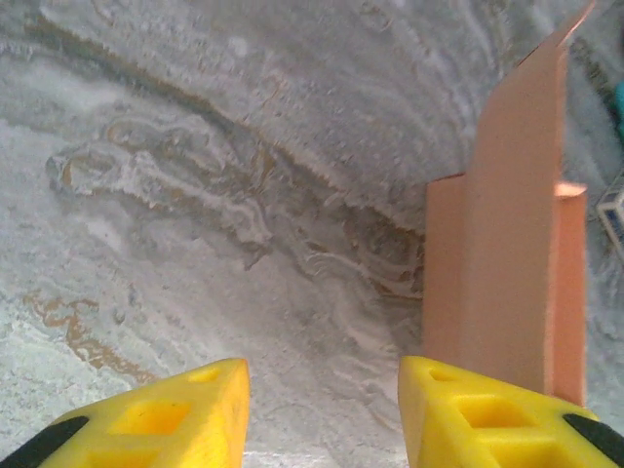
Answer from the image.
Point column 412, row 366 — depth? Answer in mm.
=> 82 mm, roughly.
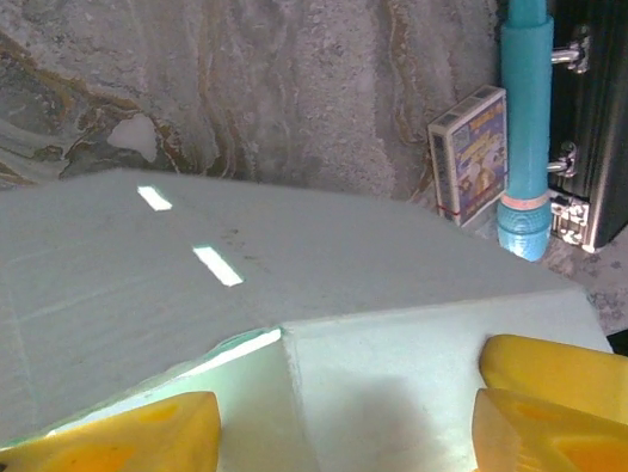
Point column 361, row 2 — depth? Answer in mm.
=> 238 mm, roughly.
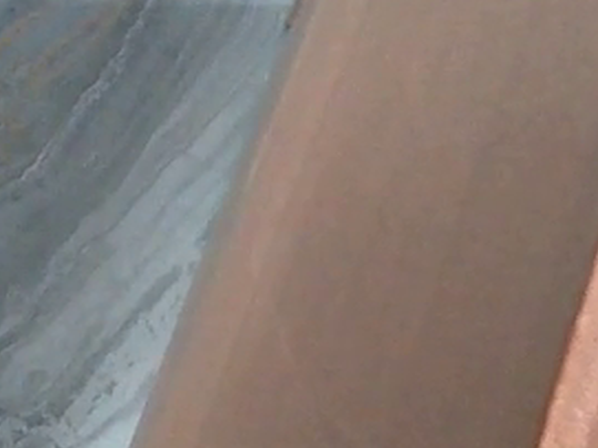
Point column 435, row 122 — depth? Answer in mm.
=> 77 mm, roughly.
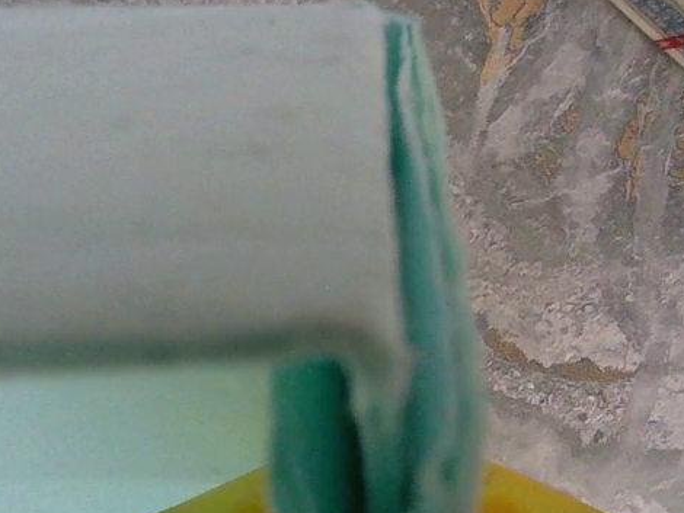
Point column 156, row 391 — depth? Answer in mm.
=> 100 mm, roughly.
